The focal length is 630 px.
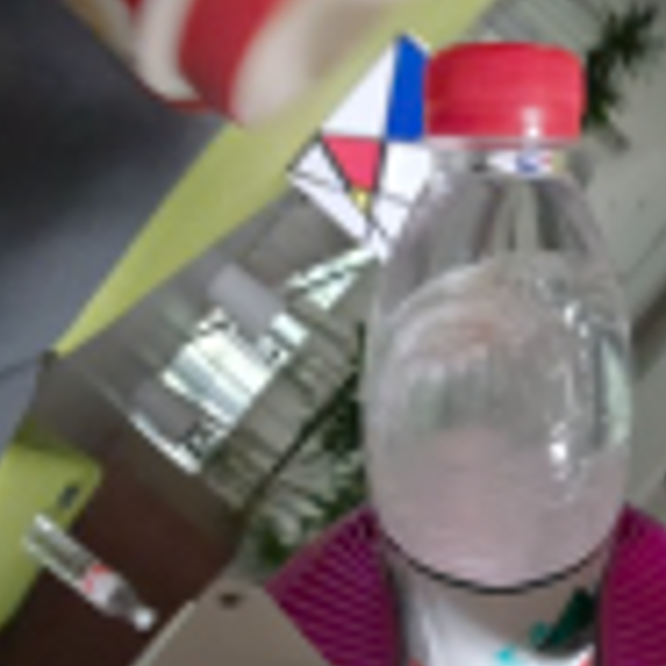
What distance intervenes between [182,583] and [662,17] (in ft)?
21.851

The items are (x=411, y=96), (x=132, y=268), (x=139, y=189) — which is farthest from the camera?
(x=411, y=96)

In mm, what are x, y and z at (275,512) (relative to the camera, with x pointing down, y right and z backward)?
(1256, -449, -4306)

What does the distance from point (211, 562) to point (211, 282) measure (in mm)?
2049

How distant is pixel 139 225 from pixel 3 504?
1.347 ft

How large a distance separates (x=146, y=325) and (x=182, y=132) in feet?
8.813

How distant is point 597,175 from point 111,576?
7256 millimetres

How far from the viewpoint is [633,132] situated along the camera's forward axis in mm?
6941

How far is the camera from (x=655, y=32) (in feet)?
17.330

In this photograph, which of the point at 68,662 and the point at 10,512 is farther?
the point at 68,662

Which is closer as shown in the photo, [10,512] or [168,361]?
[10,512]

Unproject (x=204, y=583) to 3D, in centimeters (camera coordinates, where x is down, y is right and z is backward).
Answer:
(184.1, -103.9, -431.0)

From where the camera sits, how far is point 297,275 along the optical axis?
4.911 m

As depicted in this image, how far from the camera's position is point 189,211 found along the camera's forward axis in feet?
1.703

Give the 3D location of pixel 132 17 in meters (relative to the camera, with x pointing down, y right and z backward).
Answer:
(-0.057, -0.042, -0.105)

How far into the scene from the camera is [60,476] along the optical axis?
0.868m

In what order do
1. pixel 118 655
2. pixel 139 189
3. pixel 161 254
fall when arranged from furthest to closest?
pixel 118 655, pixel 161 254, pixel 139 189

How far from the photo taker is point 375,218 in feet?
2.292

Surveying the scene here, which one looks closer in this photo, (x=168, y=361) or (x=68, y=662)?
(x=168, y=361)

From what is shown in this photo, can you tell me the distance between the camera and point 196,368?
208.86 inches

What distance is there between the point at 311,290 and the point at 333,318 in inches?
15.11

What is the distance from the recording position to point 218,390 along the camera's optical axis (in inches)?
208.83

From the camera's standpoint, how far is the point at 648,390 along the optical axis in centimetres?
444.3
